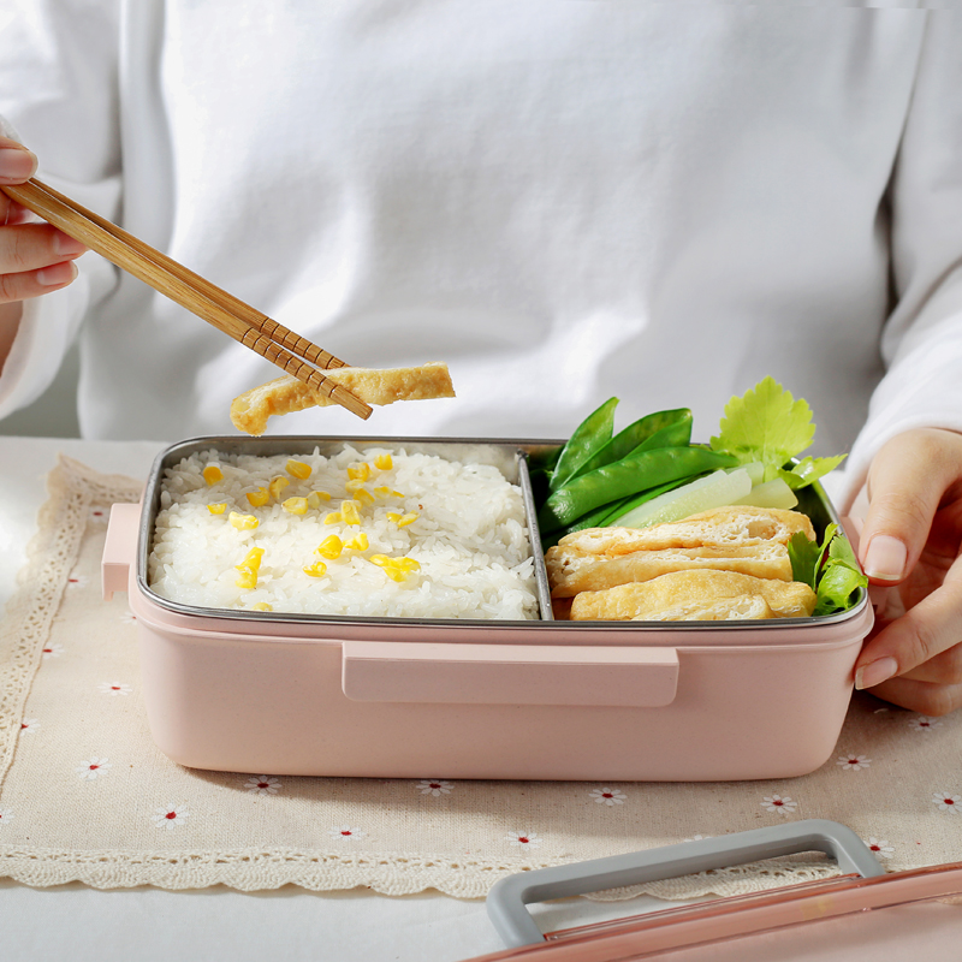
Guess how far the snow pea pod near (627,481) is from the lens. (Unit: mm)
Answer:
463
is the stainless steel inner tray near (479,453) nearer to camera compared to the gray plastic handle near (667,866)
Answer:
No.
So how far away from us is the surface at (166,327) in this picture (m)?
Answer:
0.607
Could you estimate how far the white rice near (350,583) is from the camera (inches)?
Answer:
15.9
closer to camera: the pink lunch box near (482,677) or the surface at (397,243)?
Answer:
pink lunch box near (482,677)
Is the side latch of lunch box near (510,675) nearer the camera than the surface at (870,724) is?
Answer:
Yes.
